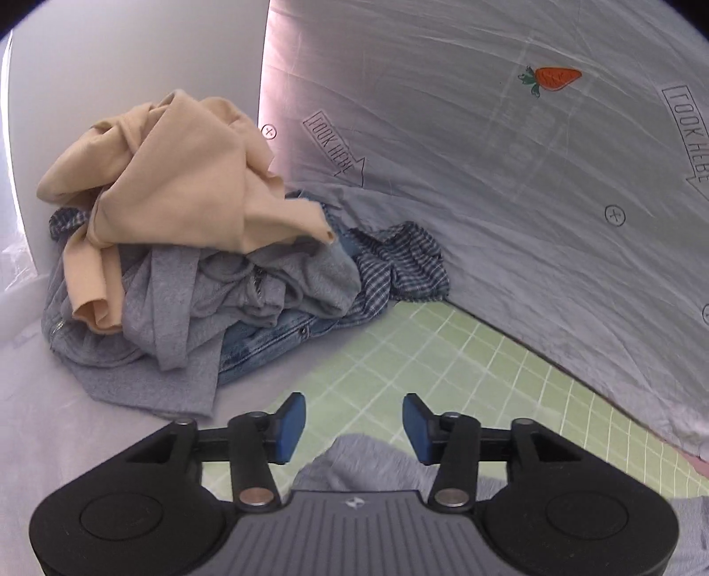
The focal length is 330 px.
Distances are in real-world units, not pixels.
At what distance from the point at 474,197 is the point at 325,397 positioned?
31.0cm

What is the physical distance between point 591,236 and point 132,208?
46.4cm

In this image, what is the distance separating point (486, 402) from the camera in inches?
12.53

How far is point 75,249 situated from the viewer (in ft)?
0.657

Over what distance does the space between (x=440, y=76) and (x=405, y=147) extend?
0.390 ft

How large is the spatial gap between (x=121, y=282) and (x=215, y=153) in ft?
0.421

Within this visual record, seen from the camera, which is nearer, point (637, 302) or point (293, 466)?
point (293, 466)

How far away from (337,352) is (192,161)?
22.7 centimetres

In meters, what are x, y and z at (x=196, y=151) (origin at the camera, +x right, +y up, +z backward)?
(-0.117, 0.128, -0.203)

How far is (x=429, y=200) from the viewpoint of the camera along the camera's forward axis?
1.417 feet

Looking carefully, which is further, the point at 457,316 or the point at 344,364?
the point at 457,316

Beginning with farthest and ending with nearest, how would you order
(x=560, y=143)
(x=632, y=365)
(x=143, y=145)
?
1. (x=632, y=365)
2. (x=560, y=143)
3. (x=143, y=145)

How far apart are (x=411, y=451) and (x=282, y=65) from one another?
546mm

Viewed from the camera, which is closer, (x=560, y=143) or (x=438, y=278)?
(x=560, y=143)

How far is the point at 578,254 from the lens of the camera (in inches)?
13.33

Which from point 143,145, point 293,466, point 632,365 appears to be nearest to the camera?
point 143,145

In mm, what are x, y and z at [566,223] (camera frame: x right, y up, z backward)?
(258, 122, -332)

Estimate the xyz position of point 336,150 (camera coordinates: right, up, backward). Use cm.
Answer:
(-2.7, 26.4, -45.8)

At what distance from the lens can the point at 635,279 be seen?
29.5 cm

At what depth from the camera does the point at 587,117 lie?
23.1 cm

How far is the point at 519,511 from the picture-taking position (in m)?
0.051

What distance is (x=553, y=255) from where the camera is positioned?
0.361 m

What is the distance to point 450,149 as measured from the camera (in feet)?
1.218
